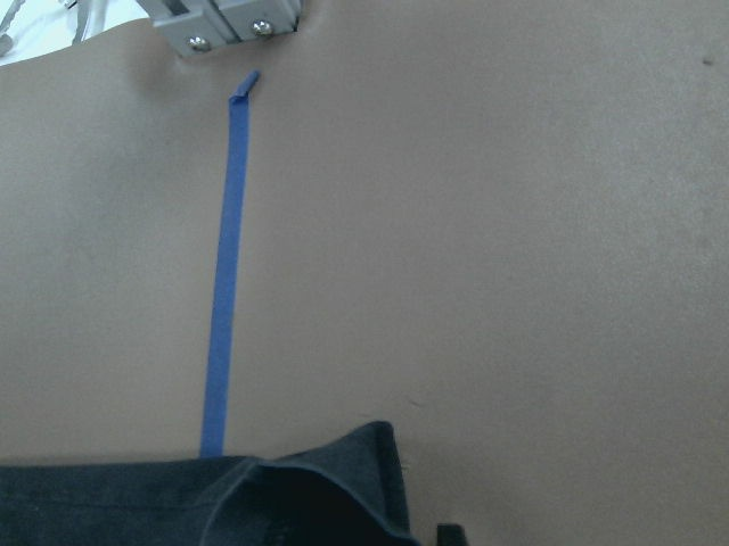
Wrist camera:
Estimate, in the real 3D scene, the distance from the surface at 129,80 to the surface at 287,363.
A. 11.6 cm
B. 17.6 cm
B
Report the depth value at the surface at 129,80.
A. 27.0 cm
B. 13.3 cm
A
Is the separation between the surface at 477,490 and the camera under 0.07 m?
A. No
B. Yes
A
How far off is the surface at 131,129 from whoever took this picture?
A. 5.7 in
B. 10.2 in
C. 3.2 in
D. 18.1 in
B
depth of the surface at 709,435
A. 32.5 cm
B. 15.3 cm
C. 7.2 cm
B
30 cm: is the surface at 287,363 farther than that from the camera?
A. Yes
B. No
B
